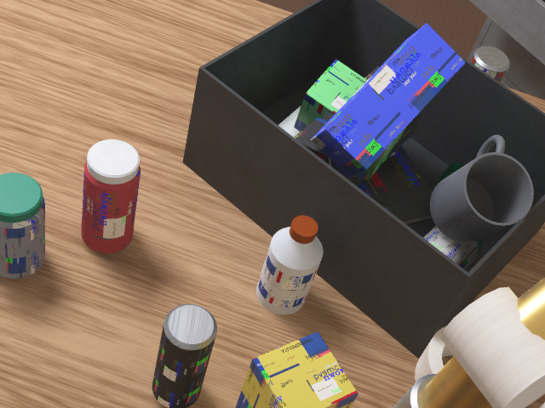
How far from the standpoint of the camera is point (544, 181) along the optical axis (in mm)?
1184

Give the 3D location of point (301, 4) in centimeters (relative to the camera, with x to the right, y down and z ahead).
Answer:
(8.0, -55.7, 249.5)

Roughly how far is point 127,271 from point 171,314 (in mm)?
200

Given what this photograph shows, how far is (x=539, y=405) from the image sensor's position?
1056mm

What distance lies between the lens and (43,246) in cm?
101.8

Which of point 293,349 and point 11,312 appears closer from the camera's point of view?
point 293,349

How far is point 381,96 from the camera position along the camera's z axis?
1.040m

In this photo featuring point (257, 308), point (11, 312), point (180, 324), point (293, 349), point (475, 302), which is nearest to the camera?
point (475, 302)

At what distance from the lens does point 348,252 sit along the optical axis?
1052mm

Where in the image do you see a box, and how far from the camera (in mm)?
(388,101), 1042 mm

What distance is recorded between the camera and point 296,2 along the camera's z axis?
8.197ft

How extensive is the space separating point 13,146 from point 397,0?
168.4 centimetres

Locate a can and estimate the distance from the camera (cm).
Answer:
(183, 355), 87.3 cm

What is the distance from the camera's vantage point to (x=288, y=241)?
0.994 metres

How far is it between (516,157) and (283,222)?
1.101 ft

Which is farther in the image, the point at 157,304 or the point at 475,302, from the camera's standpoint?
the point at 157,304

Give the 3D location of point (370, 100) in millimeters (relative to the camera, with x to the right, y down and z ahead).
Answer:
(114, -120, 1037)

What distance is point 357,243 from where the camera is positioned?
1.033 metres

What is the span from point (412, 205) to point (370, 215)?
223mm
